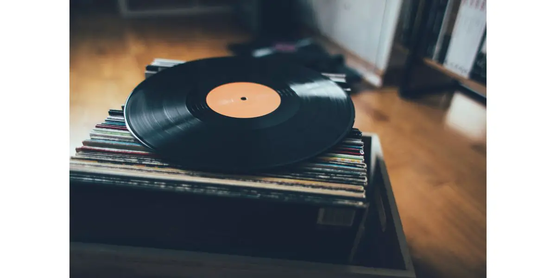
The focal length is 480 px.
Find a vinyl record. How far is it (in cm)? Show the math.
Position in the image: (237, 114)
Edge pixels: (124, 114), (352, 114)
Size in pixels = 352 - 124 = 228 px
Actual size ~ 29.2 cm
Distance from the camera = focal length * actual size / size in pixels = 480 * 29.2 / 228 = 61.5 cm
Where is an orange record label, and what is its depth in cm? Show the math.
Position in the image: (243, 100)
Edge pixels: (206, 99), (281, 100)
Size in pixels = sqrt((281 - 206)**2 + (100 - 99)**2) = 75 px
Actual size ~ 10.1 cm
Distance from the camera = focal length * actual size / size in pixels = 480 * 10.1 / 75 = 64.6 cm
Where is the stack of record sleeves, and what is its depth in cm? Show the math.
Position in the image: (269, 185)
Edge pixels: (72, 158), (365, 183)
Size in pixels = sqrt((365 - 72)**2 + (183 - 158)**2) = 294 px
Actual size ~ 32.9 cm
Distance from the camera = focal length * actual size / size in pixels = 480 * 32.9 / 294 = 53.7 cm
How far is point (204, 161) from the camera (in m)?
0.539
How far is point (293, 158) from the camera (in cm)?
55.2
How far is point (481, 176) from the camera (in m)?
0.954
